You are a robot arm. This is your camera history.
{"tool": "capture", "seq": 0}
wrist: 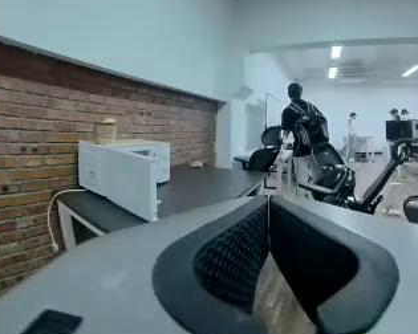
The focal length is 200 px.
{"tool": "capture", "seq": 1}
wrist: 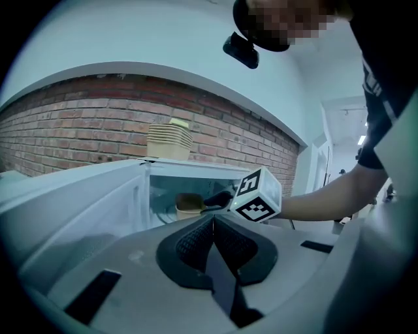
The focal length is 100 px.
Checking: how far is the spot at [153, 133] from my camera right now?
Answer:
24 cm
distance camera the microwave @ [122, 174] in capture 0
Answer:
87 cm
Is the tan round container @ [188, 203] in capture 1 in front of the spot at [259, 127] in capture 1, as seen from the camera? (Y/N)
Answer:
Y
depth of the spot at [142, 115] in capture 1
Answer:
40 cm
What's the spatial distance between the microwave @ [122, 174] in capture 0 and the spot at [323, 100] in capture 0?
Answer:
451 cm
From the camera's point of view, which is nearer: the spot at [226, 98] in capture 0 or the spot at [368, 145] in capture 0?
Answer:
The spot at [226, 98] in capture 0
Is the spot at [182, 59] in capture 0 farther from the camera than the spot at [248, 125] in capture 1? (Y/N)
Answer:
Y
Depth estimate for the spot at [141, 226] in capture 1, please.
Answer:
17 cm
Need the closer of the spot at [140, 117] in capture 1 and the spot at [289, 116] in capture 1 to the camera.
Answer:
The spot at [140, 117] in capture 1
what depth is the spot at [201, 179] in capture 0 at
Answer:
144 cm
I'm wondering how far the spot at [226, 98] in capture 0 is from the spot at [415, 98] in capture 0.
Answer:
448 cm
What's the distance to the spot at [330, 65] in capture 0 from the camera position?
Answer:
354 cm
